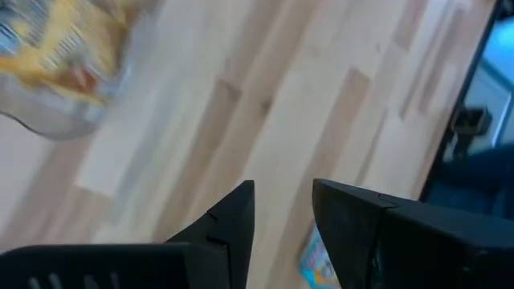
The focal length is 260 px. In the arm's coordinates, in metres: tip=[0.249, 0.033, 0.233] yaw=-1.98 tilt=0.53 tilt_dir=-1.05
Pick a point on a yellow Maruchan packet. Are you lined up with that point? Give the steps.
Yellow Maruchan packet: pixel (63, 35)
Spot straight below the gripper: (283, 192)
Gap right in the picture ≈ -0.134 m
Gap up in the picture ≈ 0.120 m
Picture right, in the arm's axes = (cos(yaw), sin(yaw)) = (cos(-1.98), sin(-1.98)) = (-0.398, -0.917)
Picture up, in the arm's axes = (-sin(yaw), cos(yaw)) = (0.917, -0.398)
Move = gap right · picture right + gap up · picture up = -0.134 · (-0.398, -0.917) + 0.120 · (0.917, -0.398) = (0.163, 0.075) m
Goal = tip + move = (0.249, 0.033) + (0.163, 0.075) = (0.412, 0.108) m
Distance to move = √(0.163² + 0.075²) = 0.179 m
Lined up (within 0.02 m)? 0.179 ≥ 0.02, so no
